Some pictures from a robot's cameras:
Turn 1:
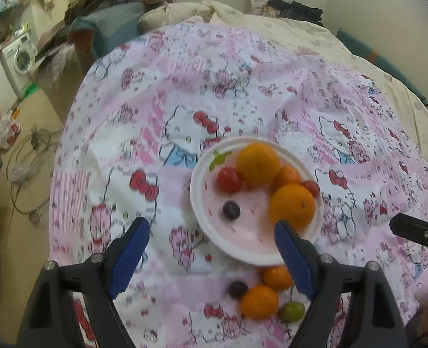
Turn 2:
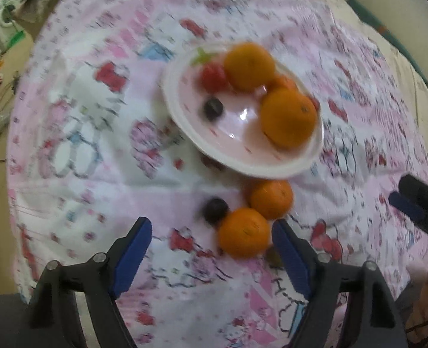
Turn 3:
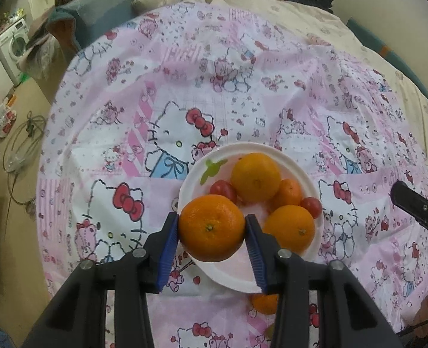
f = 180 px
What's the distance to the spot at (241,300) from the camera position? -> 0.185 m
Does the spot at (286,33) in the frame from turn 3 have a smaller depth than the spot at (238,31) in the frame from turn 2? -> no
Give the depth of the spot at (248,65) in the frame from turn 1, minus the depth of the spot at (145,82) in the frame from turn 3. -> 0.155 m
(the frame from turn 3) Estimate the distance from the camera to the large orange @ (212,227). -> 0.102 m
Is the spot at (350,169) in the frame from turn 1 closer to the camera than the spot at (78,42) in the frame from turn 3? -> no
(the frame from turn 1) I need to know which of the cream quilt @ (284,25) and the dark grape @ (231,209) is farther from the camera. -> the cream quilt
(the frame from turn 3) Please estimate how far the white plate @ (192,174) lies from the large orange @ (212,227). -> 0.127 m
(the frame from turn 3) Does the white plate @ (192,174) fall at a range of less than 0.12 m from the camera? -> no
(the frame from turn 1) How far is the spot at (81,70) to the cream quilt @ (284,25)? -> 1.190 m
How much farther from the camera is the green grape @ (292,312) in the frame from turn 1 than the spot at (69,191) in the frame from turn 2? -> 0.040 m
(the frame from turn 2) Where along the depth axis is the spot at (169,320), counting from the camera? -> 0.114 m
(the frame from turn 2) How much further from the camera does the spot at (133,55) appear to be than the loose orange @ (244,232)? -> 0.032 m
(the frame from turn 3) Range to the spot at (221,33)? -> 0.359 m
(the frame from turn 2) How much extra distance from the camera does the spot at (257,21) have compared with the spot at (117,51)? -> 0.089 m
